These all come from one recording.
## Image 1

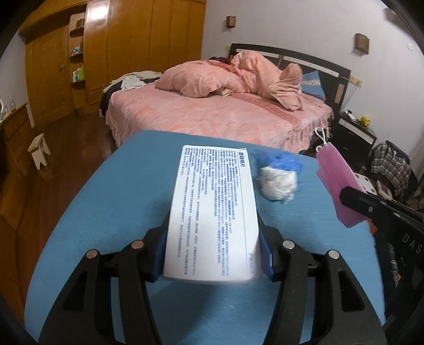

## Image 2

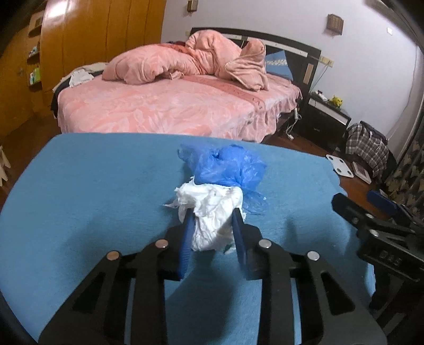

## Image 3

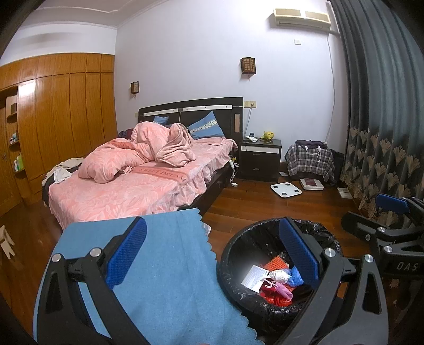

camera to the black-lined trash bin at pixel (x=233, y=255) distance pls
around 40.8 cm
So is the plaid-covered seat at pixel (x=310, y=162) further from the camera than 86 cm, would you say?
yes
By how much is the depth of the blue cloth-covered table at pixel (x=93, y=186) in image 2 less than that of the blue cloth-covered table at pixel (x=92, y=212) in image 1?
4.4 cm
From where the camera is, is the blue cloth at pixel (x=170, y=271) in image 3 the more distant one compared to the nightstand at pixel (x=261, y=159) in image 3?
no
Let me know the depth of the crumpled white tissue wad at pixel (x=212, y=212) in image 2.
around 11.7 cm
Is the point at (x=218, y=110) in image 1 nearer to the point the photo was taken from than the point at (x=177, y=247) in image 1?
no
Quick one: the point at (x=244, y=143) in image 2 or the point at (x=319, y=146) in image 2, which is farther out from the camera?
the point at (x=319, y=146) in image 2
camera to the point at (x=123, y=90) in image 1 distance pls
around 103.5 cm
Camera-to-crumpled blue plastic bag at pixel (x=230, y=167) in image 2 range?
around 15.9 cm
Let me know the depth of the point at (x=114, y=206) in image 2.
around 14.5 cm
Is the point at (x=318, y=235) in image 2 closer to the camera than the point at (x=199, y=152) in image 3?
yes
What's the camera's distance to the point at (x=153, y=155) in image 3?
around 134.0 cm
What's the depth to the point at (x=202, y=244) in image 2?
around 11.5 cm
